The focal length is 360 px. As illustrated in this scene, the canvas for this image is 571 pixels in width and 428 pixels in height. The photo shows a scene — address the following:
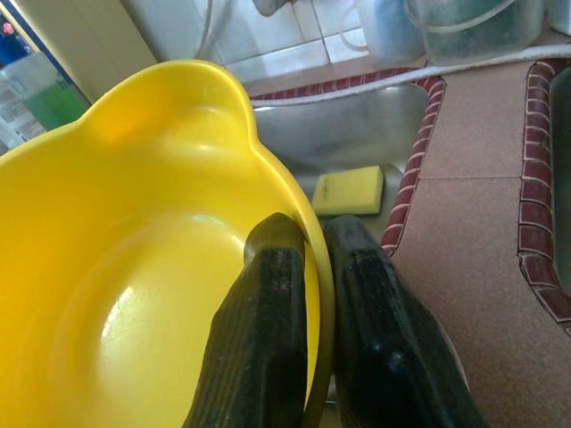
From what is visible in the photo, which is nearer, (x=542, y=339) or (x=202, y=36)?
(x=542, y=339)

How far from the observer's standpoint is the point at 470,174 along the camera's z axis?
23.9 centimetres

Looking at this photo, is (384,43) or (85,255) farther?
(384,43)

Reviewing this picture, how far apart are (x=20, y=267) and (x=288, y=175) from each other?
12.0 centimetres

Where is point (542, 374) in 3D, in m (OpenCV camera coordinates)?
(0.100, 0.065, 0.139)

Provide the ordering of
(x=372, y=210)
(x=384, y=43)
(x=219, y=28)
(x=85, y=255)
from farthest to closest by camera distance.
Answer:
(x=219, y=28) > (x=372, y=210) > (x=384, y=43) > (x=85, y=255)

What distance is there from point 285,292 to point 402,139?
415mm

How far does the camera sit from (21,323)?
13.8 cm

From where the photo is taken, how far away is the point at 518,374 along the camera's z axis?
5.58 inches

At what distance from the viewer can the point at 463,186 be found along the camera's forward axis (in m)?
0.234

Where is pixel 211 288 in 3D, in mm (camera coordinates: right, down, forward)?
(-28, 29, 131)

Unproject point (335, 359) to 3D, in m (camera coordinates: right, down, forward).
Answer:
(0.009, 0.029, 0.069)

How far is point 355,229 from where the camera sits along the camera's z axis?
0.265ft

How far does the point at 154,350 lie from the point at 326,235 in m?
0.087

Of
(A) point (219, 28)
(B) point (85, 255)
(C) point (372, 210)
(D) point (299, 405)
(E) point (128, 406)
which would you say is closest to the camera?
(D) point (299, 405)

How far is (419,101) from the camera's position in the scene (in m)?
0.375

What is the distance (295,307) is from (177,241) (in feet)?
0.308

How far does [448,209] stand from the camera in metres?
0.223

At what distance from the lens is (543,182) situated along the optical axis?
215mm

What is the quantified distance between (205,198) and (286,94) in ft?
1.307

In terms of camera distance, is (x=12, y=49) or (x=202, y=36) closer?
(x=12, y=49)

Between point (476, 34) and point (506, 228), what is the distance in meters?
0.209

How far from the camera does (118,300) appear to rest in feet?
0.469
